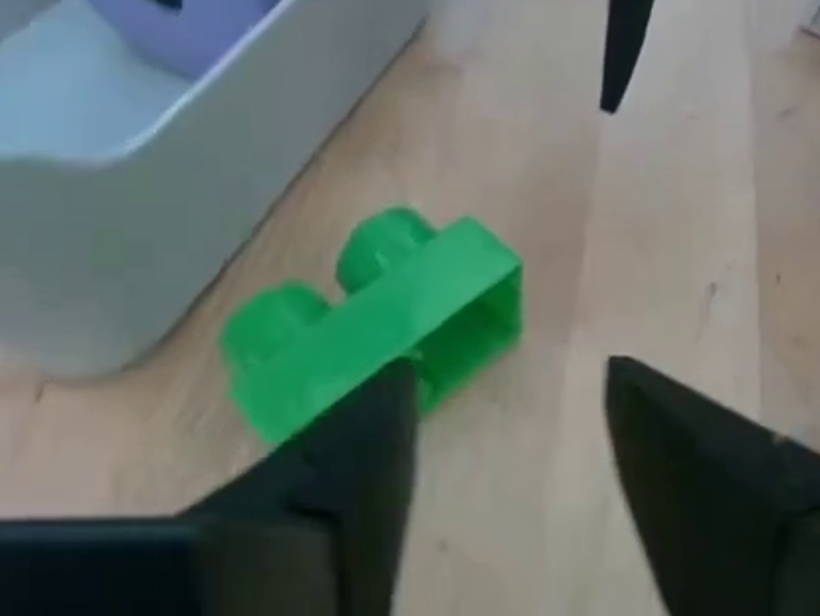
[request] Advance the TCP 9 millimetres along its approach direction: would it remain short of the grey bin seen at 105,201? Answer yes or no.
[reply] Yes
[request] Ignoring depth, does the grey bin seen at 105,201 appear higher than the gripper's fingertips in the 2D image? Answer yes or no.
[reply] Yes
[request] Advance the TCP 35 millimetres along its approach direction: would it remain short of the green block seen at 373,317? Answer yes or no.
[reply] No
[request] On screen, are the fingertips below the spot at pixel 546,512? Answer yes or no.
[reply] No
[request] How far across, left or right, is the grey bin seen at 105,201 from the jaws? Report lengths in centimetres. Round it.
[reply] Left by 7 centimetres
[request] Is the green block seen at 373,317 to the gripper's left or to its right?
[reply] Left
